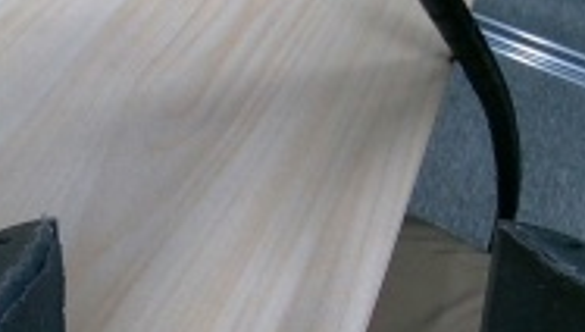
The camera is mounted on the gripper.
> Camera distance of the point at (311,220) in millimetres? Format: JSON
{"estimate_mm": 183}
> between the point at (279,242) and the point at (395,133) which is further from camera
Format: JSON
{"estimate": "point at (395,133)"}
> Does the point at (373,230) fall at a range of less than 75mm from the camera? Format: JSON
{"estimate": false}
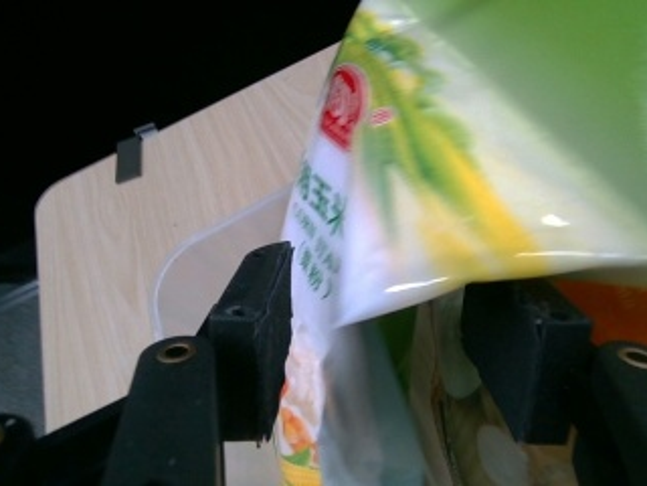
> Camera distance of the point at (197,355) in millimetres? Format: JSON
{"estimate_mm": 67}
> between the point at (255,110) and the point at (172,361) which is further from camera
Format: JSON
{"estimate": "point at (255,110)"}
> Does the point at (174,294) fall at a range of less than 410mm from the camera? Format: JSON
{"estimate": true}
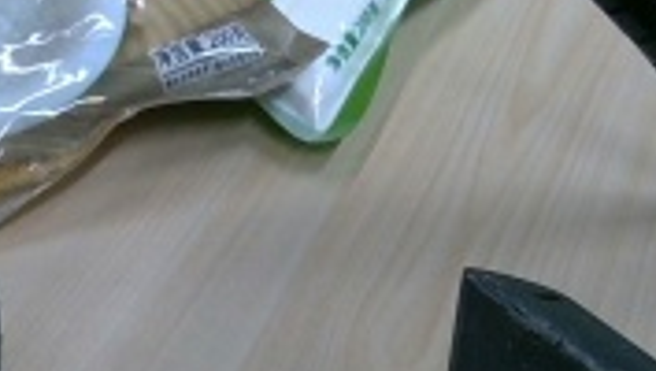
> Camera distance of the point at (487,57) in millimetres? Format: JSON
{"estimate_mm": 306}
> between the point at (502,250) and the point at (16,328) which is further from camera
Format: JSON
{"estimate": "point at (502,250)"}
> Does the point at (183,231) fall at a range of less than 500mm from the camera? Format: JSON
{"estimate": true}
